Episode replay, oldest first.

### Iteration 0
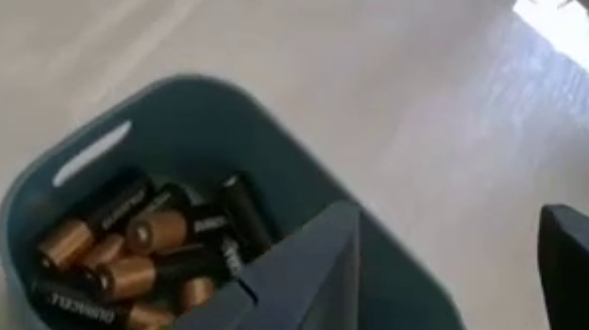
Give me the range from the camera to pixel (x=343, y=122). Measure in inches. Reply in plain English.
Its depth is about 13.5 in.
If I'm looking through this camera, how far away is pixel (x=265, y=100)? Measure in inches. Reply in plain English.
About 12.8 in from the camera.
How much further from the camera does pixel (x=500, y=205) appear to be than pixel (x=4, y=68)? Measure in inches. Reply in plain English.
Pixel (x=500, y=205) is 3.9 in farther back.
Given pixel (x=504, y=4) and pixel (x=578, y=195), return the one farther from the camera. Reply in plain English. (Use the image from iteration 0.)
The more distant is pixel (x=504, y=4).
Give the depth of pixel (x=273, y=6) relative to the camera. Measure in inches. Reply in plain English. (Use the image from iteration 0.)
Pixel (x=273, y=6) sits about 14.1 in away.

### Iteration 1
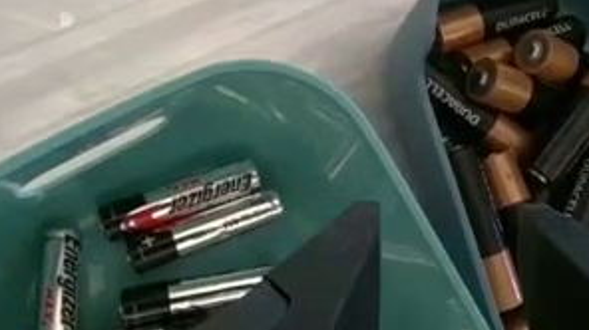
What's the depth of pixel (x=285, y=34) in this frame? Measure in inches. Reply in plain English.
The camera is 8.0 in from pixel (x=285, y=34).
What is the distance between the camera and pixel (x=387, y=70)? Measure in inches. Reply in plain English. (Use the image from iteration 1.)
It's 8.2 in away.
